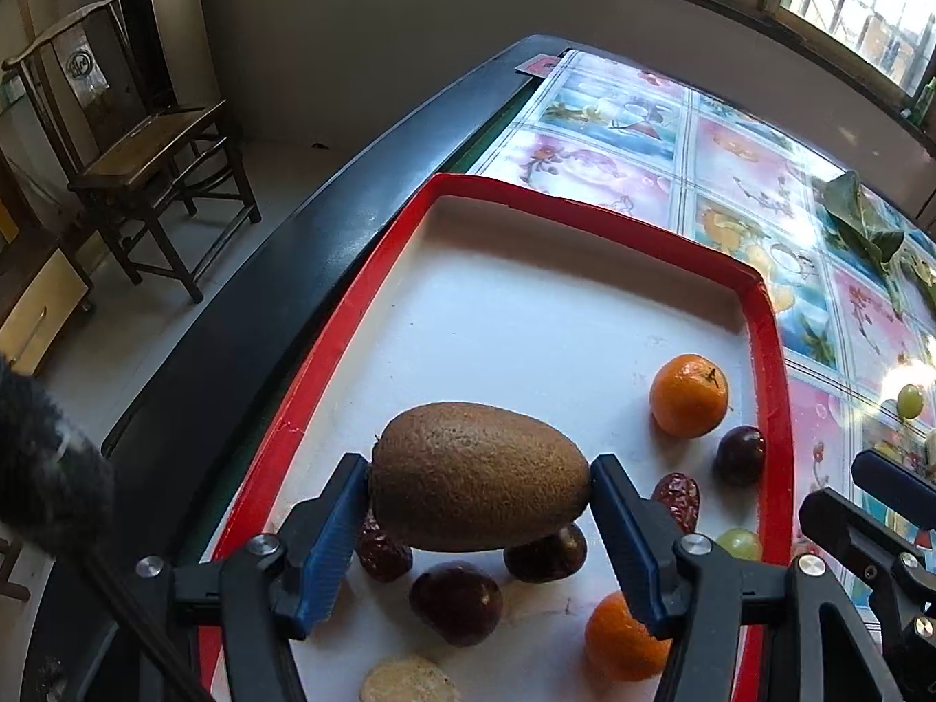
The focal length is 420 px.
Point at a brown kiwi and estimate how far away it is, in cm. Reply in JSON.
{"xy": [478, 477], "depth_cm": 9.4}
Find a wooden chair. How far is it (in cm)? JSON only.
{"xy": [141, 154], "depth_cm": 76.7}
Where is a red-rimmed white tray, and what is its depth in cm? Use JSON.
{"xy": [770, 367], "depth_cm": 17.7}
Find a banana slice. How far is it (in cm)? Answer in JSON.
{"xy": [409, 698], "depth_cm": 9.6}
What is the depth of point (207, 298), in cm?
111.2
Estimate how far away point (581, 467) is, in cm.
10.6
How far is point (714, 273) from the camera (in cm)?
21.3
